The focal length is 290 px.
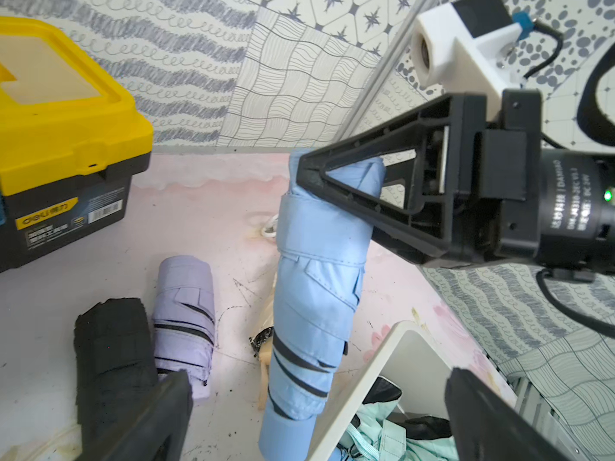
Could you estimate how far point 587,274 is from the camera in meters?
0.132

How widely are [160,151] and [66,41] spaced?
239mm

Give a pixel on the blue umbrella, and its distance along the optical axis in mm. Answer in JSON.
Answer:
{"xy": [315, 294], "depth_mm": 153}

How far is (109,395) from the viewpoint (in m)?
0.276

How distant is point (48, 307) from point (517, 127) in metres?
0.438

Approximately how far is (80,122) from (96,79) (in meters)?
0.069

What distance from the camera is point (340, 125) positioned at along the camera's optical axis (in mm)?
857

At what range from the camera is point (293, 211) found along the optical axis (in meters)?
0.155

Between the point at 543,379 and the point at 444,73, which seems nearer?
the point at 444,73

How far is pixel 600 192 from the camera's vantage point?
0.384 feet

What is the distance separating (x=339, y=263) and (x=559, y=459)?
0.339ft

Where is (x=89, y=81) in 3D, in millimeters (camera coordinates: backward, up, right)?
(-304, 143, -222)

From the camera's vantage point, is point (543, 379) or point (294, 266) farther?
point (543, 379)

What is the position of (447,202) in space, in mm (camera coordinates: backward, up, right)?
(-118, 11, 58)

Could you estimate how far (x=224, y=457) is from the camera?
320 millimetres

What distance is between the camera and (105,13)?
0.380 m

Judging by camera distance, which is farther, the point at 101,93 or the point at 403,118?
the point at 101,93

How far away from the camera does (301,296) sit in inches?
6.10
